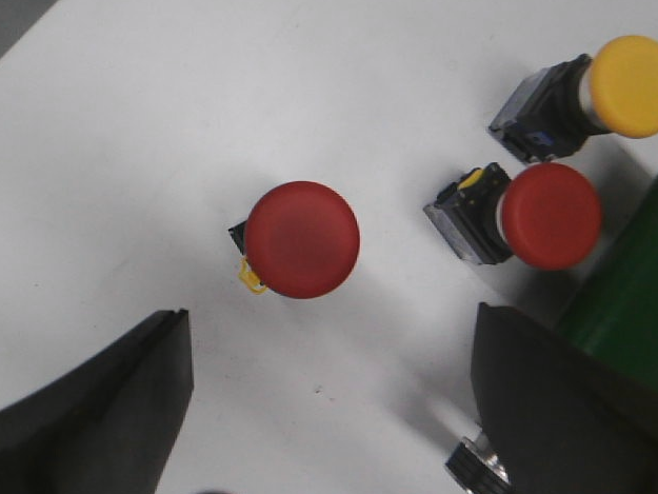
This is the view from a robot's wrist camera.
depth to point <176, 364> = 0.109 meters
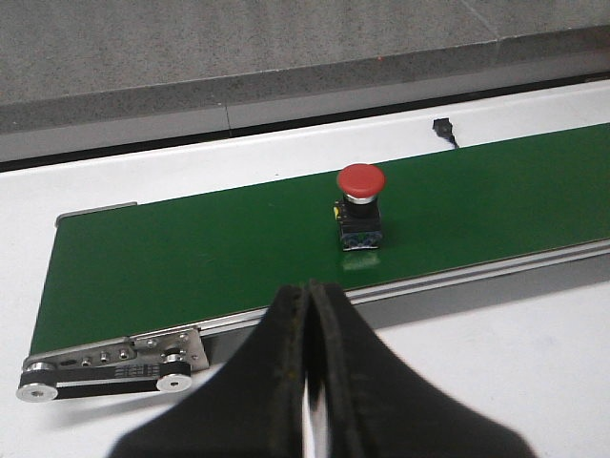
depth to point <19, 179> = 0.605 meters
